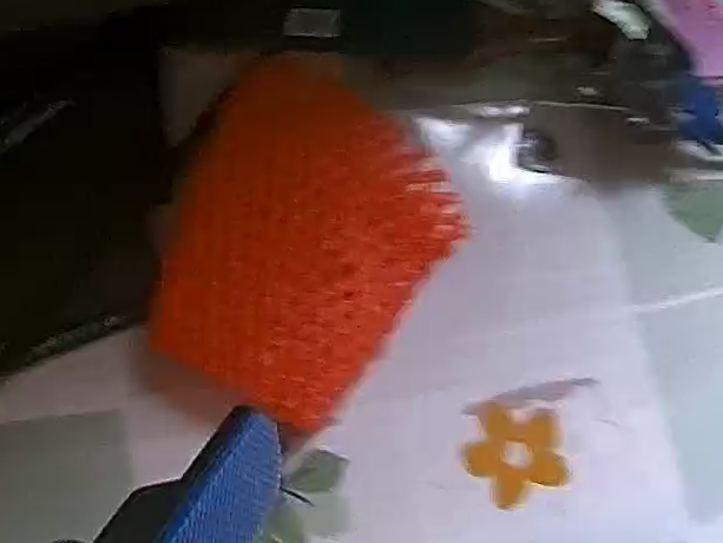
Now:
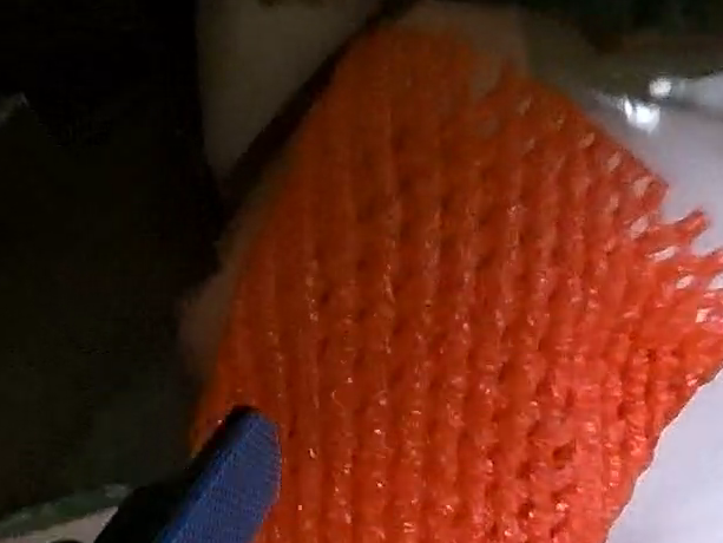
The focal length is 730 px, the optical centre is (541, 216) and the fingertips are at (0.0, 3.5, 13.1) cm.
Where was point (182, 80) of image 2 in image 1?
[151, 95]
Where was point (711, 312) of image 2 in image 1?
[445, 225]
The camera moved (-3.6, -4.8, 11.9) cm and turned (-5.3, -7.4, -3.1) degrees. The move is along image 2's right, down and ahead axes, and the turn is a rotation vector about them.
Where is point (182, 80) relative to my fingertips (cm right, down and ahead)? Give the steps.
Same point in image 1: (151, 95)
Lens distortion: too large to triangulate
Depth ≈ 14.1 cm
Right of the camera ≈ -7.7 cm
Down from the camera ≈ -2.9 cm
From the fingertips = (right, down, depth) - fingertips = (-7.7, -2.9, 14.1) - (0.0, 3.5, 13.1) = (-7.7, -6.4, 1.0) cm
Between the fingers? no
